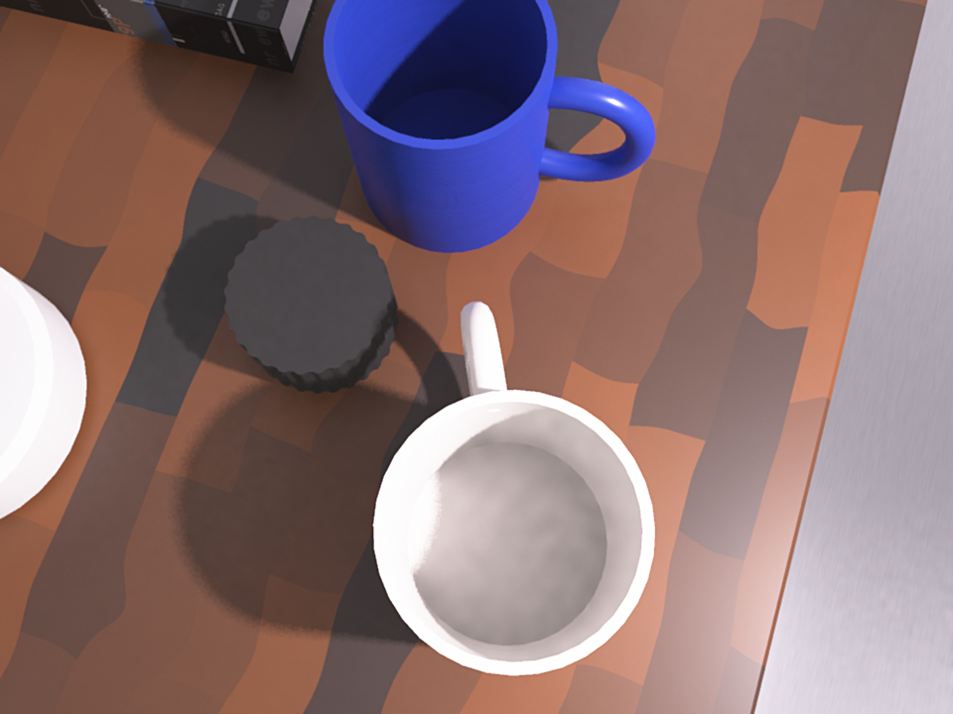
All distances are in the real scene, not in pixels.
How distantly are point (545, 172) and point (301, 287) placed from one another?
9.8 centimetres

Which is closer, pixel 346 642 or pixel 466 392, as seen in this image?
pixel 346 642

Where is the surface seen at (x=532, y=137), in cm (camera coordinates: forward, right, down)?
(29.4, 1.8, -7.0)

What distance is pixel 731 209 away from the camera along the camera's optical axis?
35.7 centimetres

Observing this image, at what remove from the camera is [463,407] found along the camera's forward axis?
258mm

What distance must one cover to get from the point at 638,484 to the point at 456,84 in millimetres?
187

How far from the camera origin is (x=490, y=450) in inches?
13.04

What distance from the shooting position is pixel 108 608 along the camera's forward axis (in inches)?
12.71

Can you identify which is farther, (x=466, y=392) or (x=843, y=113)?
(x=843, y=113)

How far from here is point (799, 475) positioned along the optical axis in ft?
1.090

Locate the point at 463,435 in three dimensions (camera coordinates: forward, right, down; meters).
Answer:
(0.297, -0.004, 0.025)

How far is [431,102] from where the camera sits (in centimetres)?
36.5

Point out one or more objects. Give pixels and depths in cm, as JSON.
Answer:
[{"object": "mug", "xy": [457, 95], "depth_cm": 36.6}]

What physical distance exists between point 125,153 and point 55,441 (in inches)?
4.68

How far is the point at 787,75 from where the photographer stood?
37.1 centimetres

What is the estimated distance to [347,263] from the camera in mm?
320

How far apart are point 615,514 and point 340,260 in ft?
0.414

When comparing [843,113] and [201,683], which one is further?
[843,113]
